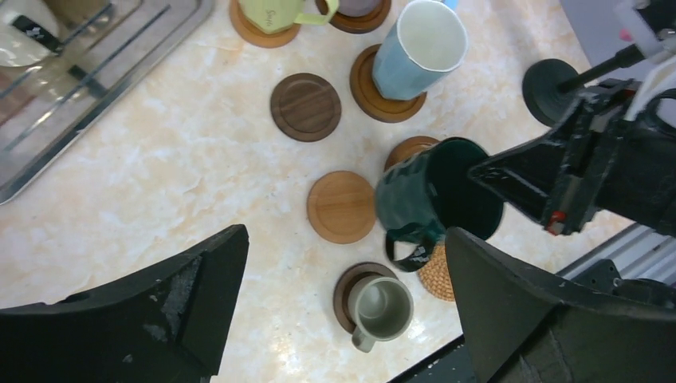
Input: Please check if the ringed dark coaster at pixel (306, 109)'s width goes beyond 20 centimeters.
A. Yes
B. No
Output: B
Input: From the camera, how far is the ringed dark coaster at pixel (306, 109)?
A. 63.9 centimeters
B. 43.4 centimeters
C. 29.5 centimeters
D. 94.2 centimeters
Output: B
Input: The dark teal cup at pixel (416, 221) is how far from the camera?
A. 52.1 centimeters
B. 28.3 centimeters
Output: B
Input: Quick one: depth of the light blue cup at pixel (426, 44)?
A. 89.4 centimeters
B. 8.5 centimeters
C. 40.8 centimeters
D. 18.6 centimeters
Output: C
